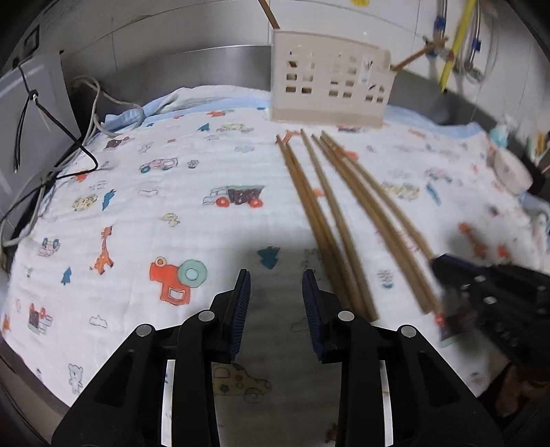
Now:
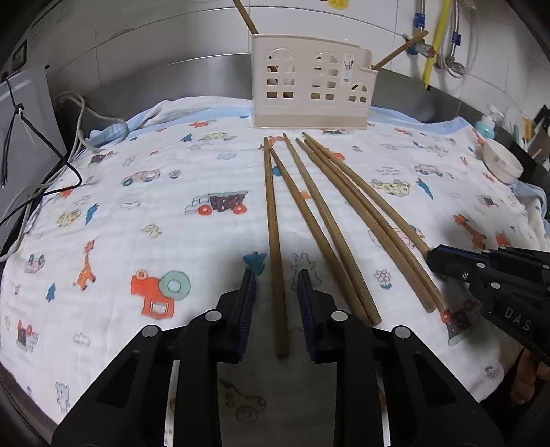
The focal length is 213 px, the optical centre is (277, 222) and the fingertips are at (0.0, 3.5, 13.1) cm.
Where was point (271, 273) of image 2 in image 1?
[282, 267]
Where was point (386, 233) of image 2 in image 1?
[392, 236]
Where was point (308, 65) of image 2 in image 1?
[327, 63]
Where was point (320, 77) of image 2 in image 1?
[338, 75]
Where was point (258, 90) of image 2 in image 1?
[277, 84]
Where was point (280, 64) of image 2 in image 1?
[300, 60]
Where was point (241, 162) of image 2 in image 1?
[258, 156]
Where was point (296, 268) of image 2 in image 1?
[306, 264]
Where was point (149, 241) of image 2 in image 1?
[167, 229]
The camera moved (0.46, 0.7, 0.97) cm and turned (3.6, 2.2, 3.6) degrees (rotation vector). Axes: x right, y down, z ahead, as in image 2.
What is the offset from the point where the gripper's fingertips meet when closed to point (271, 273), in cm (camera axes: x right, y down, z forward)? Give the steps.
Match in image 1: (282, 267)
Lens distortion: small
With the camera's turn undone = (282, 267) rotated by (-3.6, -2.2, -3.6) degrees = (277, 281)
Disparity in y = 281 - 273 = 8 px, too small to triangulate
Depth ≈ 13.1 cm
Right of the camera = (x - centre x) × depth / focal length = (271 - 277) × 13.1 / 213 = -0.4 cm
Down from the camera = (y - centre y) × depth / focal length = (273 - 222) × 13.1 / 213 = 3.1 cm
Offset = (right, down, depth) - fingertips = (-0.4, 3.1, 13.1) - (0.0, 3.5, 13.1) = (-0.4, -0.4, 0.0) cm
Between the fingers? yes
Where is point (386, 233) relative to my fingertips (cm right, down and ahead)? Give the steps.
Match in image 1: (392, 236)
Lens distortion: too large to triangulate
Depth ≈ 15.6 cm
Right of the camera ≈ 8.9 cm
Down from the camera ≈ 0.9 cm
Offset = (right, down, depth) - fingertips = (8.9, 0.9, 15.6) - (0.0, 3.5, 13.1) = (8.9, -2.6, 2.5) cm
Between the fingers? no
